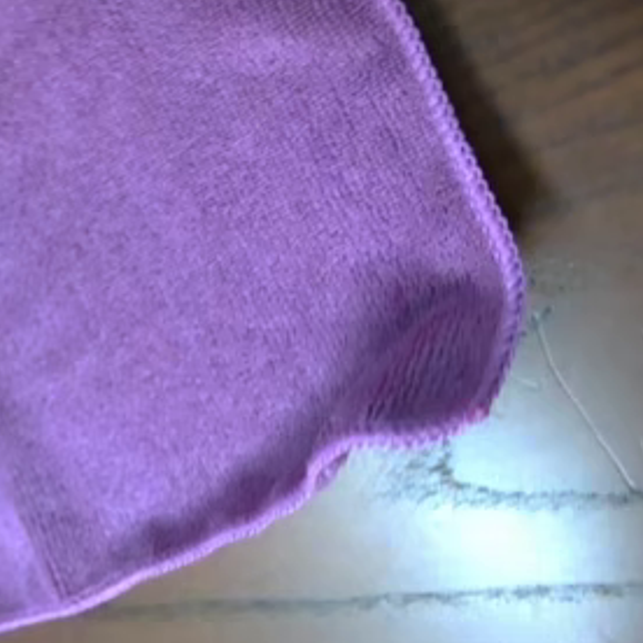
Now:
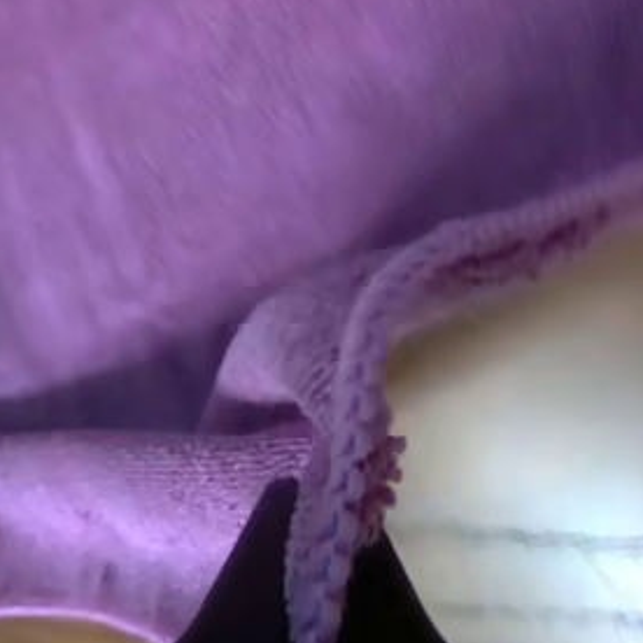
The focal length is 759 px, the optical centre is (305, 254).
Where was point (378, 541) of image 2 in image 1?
on the gripper
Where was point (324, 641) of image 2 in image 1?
on the gripper
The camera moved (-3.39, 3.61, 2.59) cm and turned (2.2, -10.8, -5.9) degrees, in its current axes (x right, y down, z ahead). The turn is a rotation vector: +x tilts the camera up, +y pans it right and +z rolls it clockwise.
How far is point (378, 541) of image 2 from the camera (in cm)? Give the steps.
Match in image 1: it moves with the camera, so can't triangulate
Depth by eye ~ 7.5 cm
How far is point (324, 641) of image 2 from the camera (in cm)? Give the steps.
Match in image 1: it moves with the camera, so can't triangulate
Depth by eye ~ 6.1 cm
